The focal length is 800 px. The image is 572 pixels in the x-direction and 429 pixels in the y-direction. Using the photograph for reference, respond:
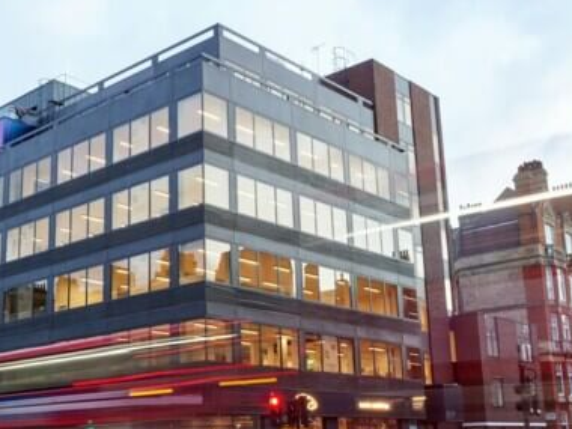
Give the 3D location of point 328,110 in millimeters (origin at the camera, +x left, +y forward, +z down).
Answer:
(-2538, 48660, -6227)

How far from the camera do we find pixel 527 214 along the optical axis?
5144 centimetres

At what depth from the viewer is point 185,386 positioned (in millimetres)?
18935

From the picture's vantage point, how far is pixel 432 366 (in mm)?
52165

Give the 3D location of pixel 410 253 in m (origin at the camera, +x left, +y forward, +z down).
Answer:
(-7.97, 52.13, 2.55)

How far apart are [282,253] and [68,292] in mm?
12090

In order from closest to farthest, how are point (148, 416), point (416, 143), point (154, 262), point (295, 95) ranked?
1. point (148, 416)
2. point (154, 262)
3. point (295, 95)
4. point (416, 143)

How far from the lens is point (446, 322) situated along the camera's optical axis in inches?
2137

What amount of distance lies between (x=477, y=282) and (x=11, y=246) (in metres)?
31.1

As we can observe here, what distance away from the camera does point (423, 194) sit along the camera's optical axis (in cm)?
5462

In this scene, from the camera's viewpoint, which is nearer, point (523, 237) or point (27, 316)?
point (27, 316)

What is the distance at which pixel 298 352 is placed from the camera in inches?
1623

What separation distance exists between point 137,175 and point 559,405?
1454 inches

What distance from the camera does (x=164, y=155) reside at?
133 feet

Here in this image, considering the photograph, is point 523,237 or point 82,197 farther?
point 523,237

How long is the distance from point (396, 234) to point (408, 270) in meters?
2.43

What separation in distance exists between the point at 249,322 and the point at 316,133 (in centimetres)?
1295

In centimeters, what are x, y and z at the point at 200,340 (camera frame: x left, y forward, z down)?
(327, 3032, 487)

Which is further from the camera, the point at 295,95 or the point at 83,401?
the point at 295,95

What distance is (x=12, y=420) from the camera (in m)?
18.9

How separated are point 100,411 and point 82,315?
25073 millimetres

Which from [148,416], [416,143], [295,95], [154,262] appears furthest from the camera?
[416,143]

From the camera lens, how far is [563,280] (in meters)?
63.2
